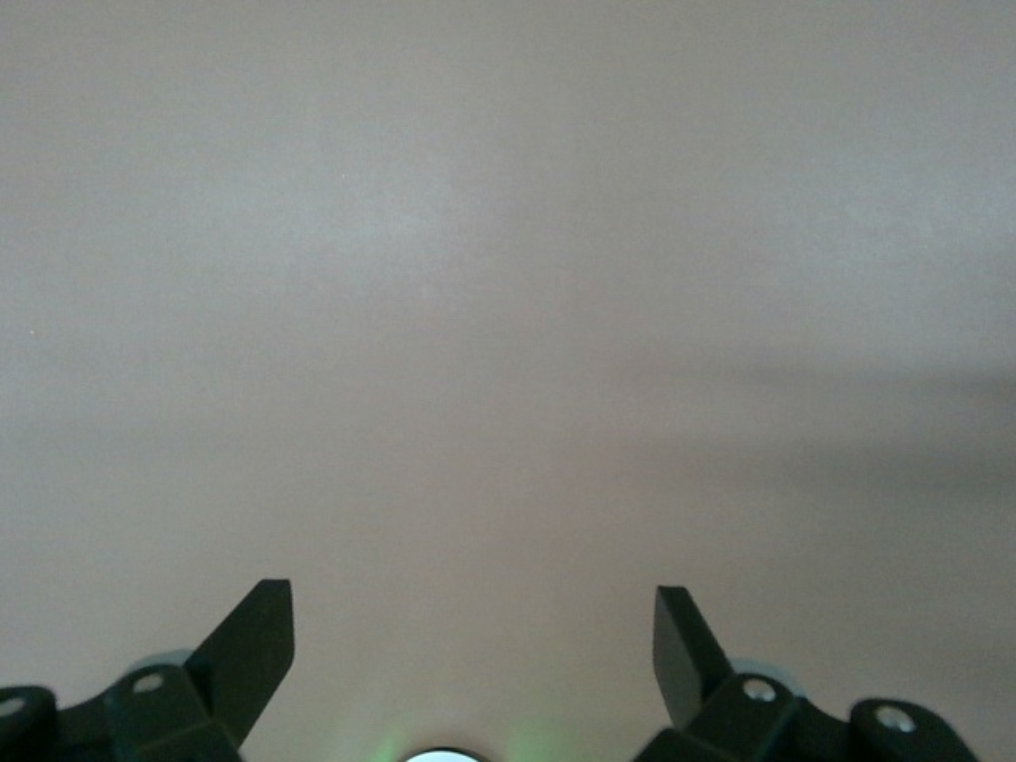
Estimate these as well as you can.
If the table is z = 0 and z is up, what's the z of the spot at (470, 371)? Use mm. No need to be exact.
About 0 millimeters.
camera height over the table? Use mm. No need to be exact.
About 617 millimeters.
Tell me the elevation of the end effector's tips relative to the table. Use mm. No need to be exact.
About 466 millimeters.
